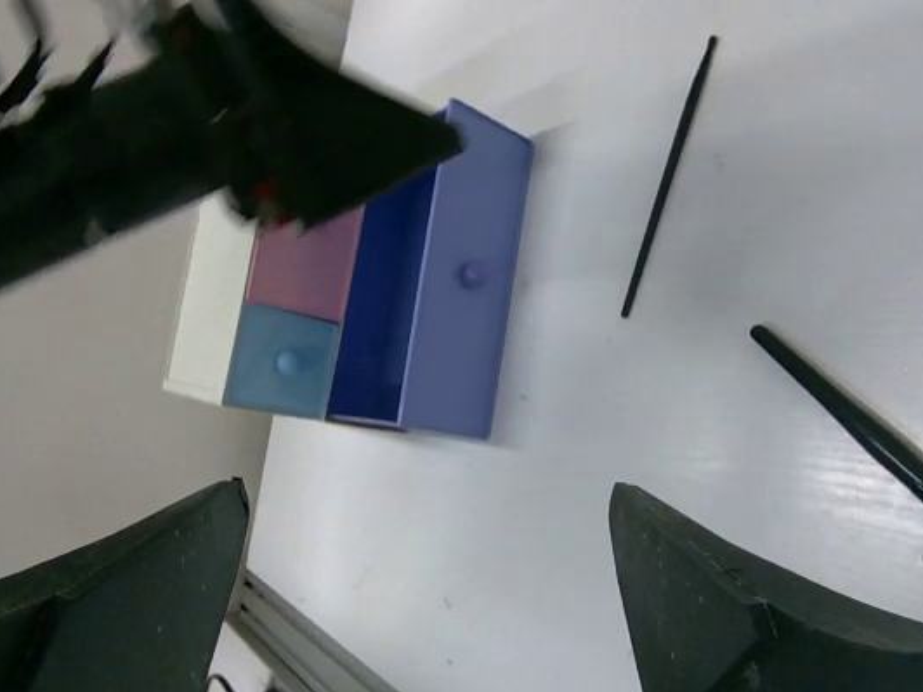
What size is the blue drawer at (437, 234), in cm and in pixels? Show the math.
Real size: about 22.4 cm
Endpoints: (407, 429), (458, 103)
Size in the image = sqrt((458 - 407)^2 + (429 - 103)^2) = 330 px
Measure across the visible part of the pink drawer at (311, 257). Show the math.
Real size: about 7.4 cm
Endpoints: (255, 247), (352, 266)
Size in the image = sqrt((352 - 255)^2 + (266 - 247)^2) = 99 px
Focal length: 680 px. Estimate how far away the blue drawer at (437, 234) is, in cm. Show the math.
Distance = focal length * real size / size in the image = 680 * 22.4 / 330 = 46.2 cm
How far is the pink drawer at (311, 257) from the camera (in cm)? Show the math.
Distance = focal length * real size / size in the image = 680 * 7.4 / 99 = 50.8 cm
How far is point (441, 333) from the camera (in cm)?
46.2
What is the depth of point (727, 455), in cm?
33.7
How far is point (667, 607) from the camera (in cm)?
10.9
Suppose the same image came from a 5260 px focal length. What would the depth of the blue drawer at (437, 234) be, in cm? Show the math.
Distance = focal length * real size / size in the image = 5260 * 22.4 / 330 = 357.0 cm
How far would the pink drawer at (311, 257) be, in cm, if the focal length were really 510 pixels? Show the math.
Distance = focal length * real size / size in the image = 510 * 7.4 / 99 = 38.1 cm
